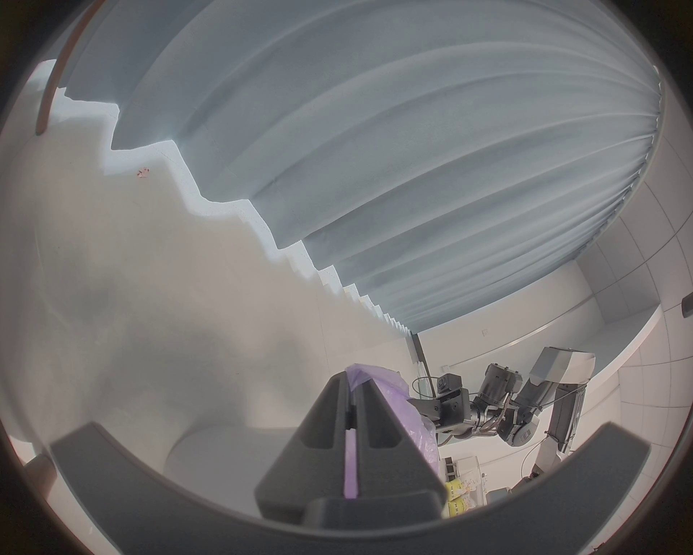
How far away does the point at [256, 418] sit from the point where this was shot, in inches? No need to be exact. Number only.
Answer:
10
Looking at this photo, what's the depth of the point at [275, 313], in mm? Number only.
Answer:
403
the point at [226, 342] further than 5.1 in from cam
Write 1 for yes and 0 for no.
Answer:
1
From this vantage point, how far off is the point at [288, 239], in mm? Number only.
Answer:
465
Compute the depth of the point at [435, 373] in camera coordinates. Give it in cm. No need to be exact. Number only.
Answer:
226
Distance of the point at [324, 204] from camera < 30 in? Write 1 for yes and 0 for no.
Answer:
1
